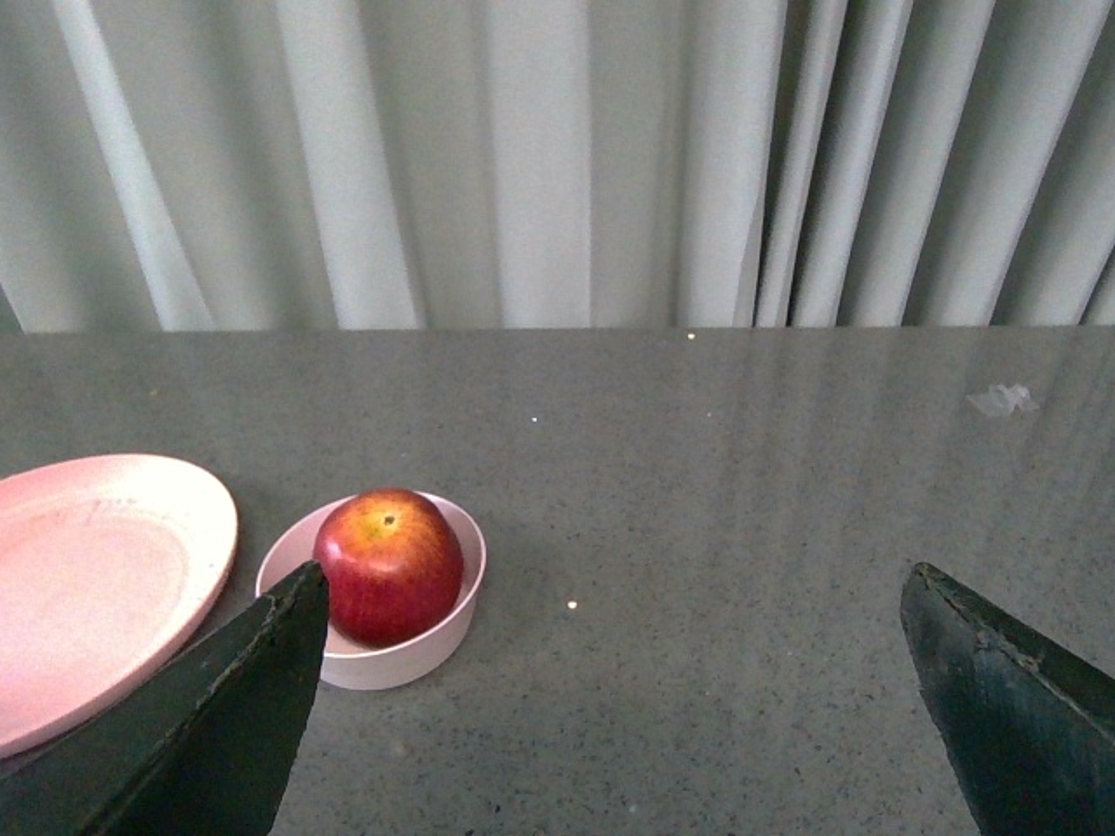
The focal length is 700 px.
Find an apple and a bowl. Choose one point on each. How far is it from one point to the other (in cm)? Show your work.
Apple: pixel (385, 547), depth ~ 34.0 cm
Bowl: pixel (354, 666), depth ~ 33.9 cm
Offset in the image plane ~ 6.0 cm
Depth offset = 34.0 - 33.9 = 0.1 cm
Total distance = sqrt(offset in the image plane**2 + depth offset**2) = sqrt(6.0**2 + 0.1**2) = 6.0 cm
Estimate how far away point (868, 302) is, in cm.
68.6
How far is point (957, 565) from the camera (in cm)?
42.7
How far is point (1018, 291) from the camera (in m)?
0.691
